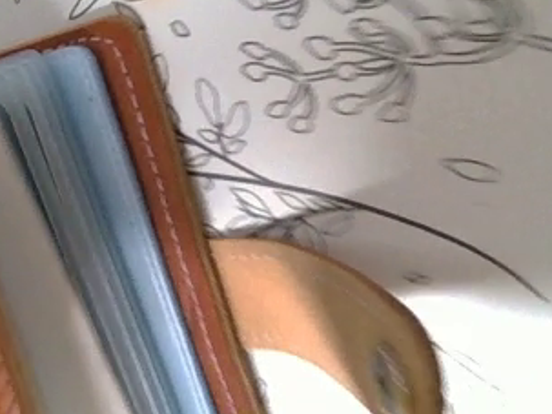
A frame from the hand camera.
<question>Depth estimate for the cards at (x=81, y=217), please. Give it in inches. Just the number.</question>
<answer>4.6</answer>
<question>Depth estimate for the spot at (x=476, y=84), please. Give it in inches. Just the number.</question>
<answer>3.9</answer>
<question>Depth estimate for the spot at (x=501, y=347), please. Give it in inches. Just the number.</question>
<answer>4.5</answer>
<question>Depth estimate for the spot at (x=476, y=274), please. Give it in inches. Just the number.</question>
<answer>4.3</answer>
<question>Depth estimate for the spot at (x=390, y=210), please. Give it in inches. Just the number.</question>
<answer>4.3</answer>
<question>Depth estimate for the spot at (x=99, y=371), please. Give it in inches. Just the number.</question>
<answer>5.0</answer>
